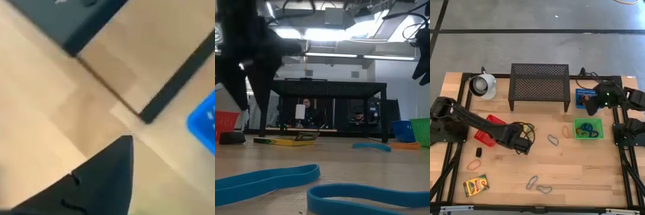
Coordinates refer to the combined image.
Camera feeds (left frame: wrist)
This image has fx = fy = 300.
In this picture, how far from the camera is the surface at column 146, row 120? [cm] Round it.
About 28 cm.
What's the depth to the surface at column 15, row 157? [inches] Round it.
About 13 in.
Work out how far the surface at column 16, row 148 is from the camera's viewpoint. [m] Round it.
Somewhere near 0.33 m.
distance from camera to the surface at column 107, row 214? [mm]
Its depth is about 72 mm.
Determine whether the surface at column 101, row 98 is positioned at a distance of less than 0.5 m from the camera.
Yes
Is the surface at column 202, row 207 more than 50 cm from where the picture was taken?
No
